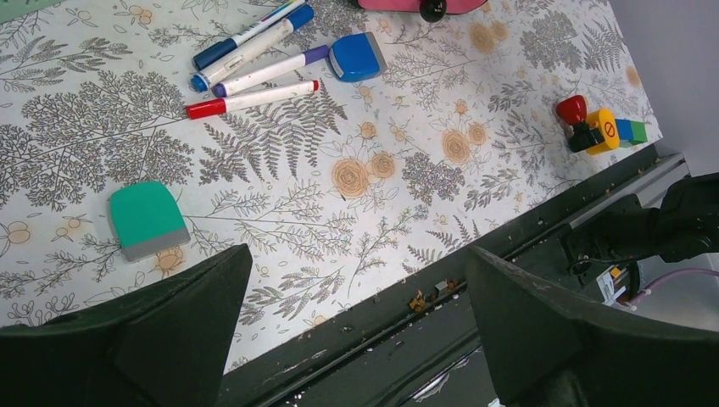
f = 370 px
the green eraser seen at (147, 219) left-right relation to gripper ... left
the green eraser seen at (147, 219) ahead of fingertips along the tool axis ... 7.9 centimeters
